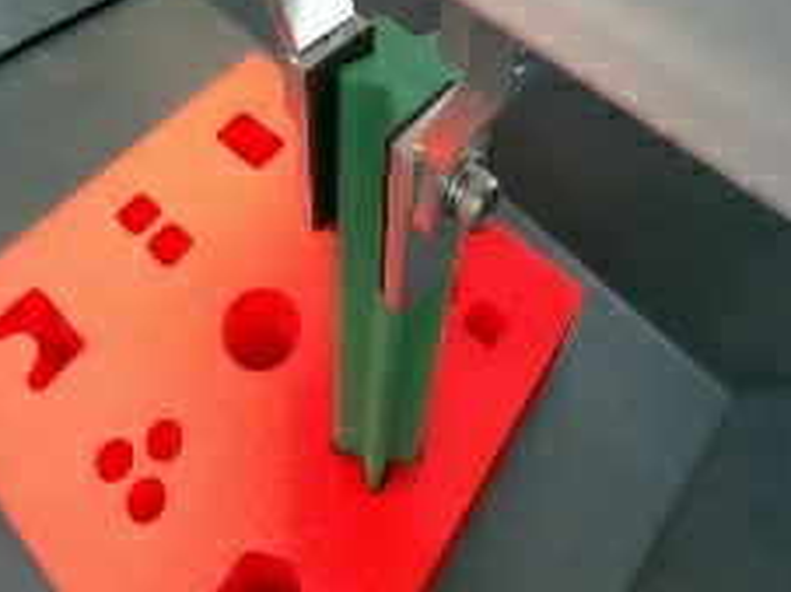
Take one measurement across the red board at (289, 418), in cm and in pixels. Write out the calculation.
True size ≈ 22.8 cm
Edge pixels: (94, 178), (425, 586)
Size in pixels = √((425 - 94)² + (586 - 178)²) = 525 px
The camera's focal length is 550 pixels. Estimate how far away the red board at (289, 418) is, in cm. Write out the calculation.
Distance from the camera = focal length · true size / size in pixels = 550 · 22.8 / 525 = 23.9 cm
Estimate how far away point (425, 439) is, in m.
0.227
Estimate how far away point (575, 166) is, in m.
0.316
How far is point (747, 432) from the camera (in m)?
0.272
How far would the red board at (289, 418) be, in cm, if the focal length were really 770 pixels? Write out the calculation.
Distance from the camera = focal length · true size / size in pixels = 770 · 22.8 / 525 = 33.4 cm
